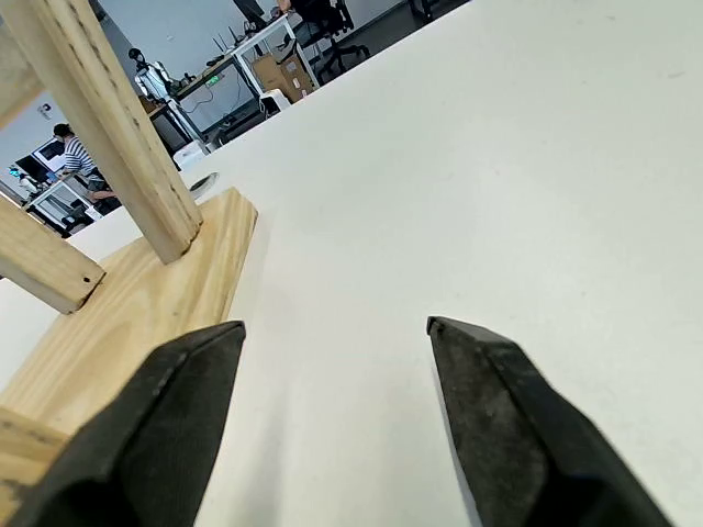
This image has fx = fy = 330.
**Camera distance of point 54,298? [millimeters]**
253

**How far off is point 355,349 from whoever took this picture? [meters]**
0.132

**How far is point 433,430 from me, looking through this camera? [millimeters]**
98

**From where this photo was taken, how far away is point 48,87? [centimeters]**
17.8

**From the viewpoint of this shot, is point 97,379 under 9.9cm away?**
No

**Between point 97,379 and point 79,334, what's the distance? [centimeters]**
7.8

